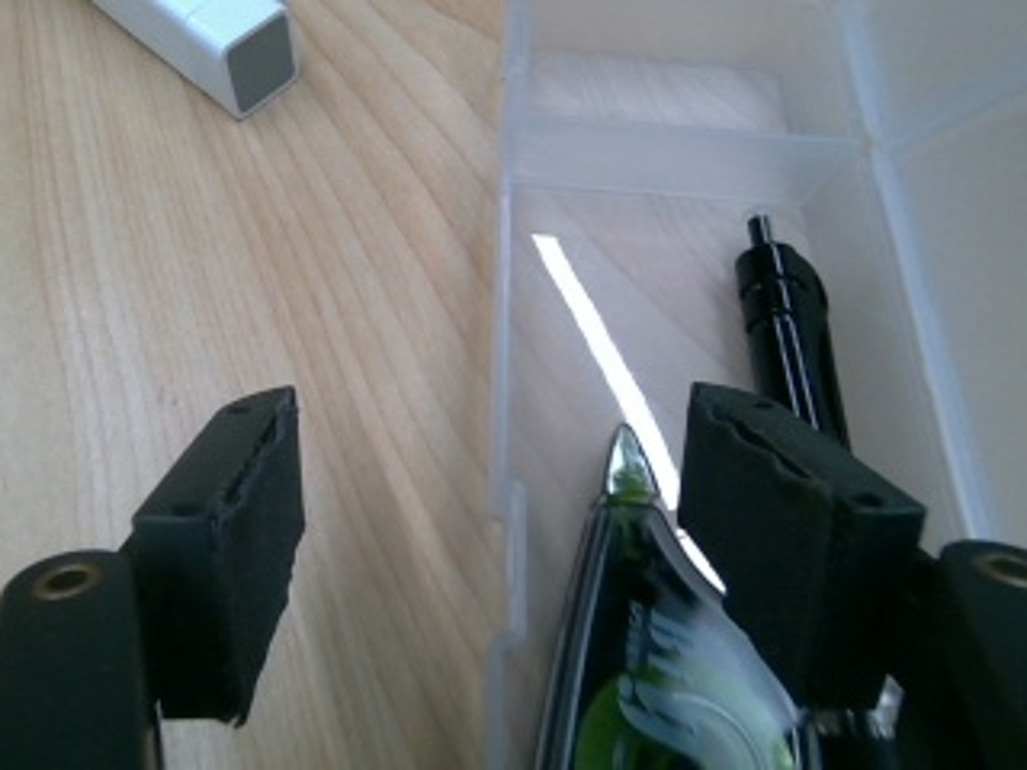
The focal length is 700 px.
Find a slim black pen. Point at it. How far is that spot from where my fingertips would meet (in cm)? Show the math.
Where the fingertips would meet: at (490, 425), depth ≈ 11.2 cm
Slim black pen: at (784, 322), depth ≈ 12.9 cm
Ahead = object depth - fingertip depth = 12.9 - 11.2 = 1.7 cm
Right of the fingertips ≈ 5.6 cm
Down from the fingertips ≈ -1.8 cm
Total distance = sqrt(ahead^2 + right^2 + down^2) = sqrt(1.7^2 + 5.6^2 + (-1.8)^2) = 6.1 cm
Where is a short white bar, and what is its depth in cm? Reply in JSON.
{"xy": [213, 40], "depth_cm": 14.0}
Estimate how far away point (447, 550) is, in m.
0.120
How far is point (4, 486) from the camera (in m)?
0.122
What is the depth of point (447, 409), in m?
0.131
